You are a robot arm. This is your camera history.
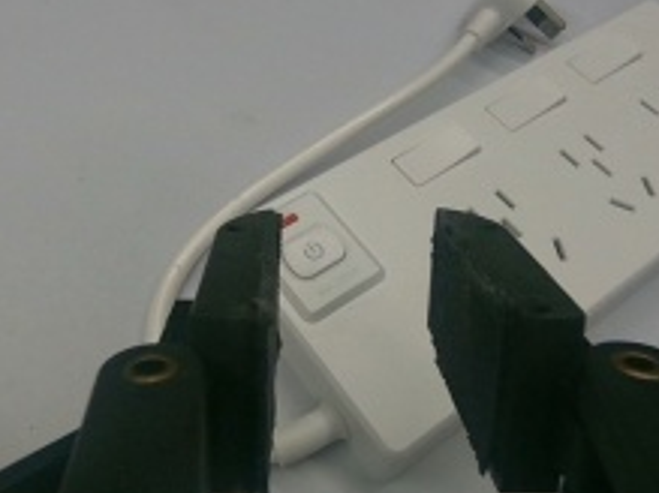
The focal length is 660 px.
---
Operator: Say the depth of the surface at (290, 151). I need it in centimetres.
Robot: 25.1 centimeters
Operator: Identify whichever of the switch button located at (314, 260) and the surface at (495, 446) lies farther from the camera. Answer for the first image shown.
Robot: The switch button located at (314, 260)
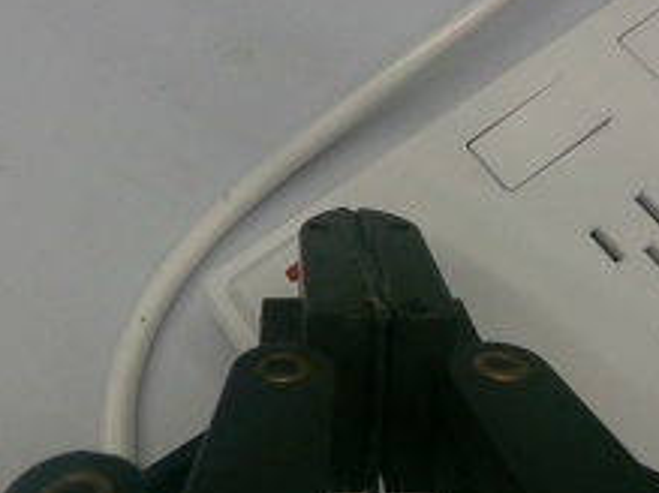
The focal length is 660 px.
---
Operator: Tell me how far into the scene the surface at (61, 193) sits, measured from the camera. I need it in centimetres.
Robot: 16.0 centimeters
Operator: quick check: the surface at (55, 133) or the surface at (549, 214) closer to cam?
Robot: The surface at (549, 214)
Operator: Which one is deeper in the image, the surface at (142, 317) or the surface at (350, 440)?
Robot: The surface at (142, 317)
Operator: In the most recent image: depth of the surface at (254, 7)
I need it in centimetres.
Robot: 17.7 centimeters
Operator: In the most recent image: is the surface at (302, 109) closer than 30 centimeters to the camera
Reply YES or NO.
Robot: YES
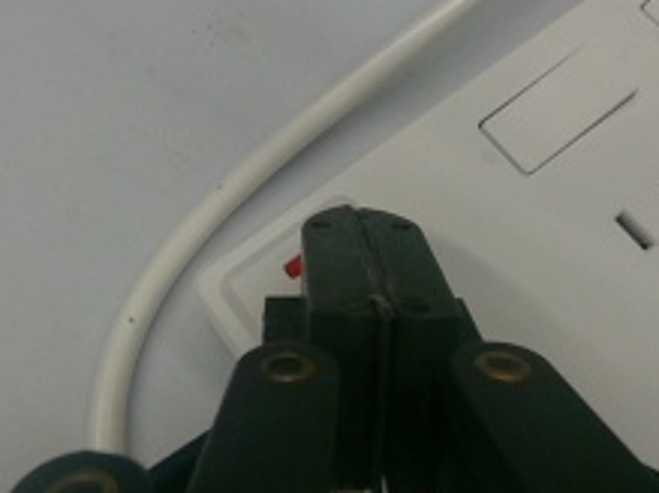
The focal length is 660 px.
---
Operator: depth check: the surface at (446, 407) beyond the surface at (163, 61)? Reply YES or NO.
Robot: NO
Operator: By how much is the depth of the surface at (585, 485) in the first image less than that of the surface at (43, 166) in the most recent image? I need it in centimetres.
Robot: 8.3 centimeters
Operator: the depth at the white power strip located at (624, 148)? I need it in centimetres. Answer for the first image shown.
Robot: 23.0 centimeters
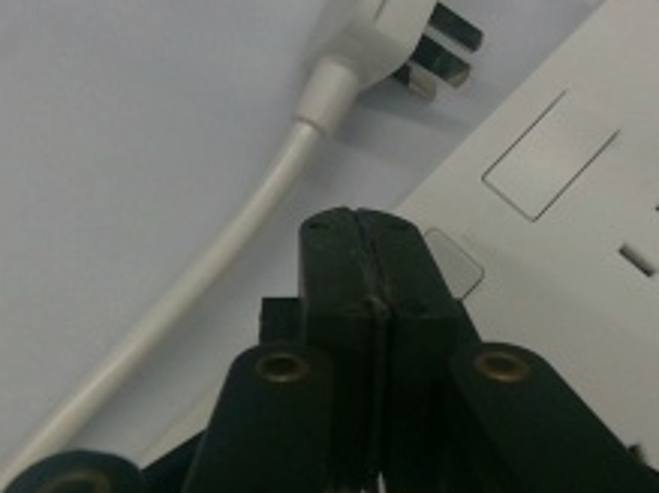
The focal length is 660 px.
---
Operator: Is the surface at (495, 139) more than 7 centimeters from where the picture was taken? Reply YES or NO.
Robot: YES
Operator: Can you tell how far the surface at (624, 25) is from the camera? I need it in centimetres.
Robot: 14.6 centimeters
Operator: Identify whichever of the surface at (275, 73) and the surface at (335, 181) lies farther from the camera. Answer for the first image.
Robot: The surface at (275, 73)
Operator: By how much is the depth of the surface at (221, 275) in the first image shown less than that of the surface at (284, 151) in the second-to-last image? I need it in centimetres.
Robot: 5.5 centimeters
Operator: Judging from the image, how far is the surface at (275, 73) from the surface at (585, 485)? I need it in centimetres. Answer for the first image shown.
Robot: 23.3 centimeters
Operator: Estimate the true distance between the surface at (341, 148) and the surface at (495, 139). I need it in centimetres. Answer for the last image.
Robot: 4.1 centimeters
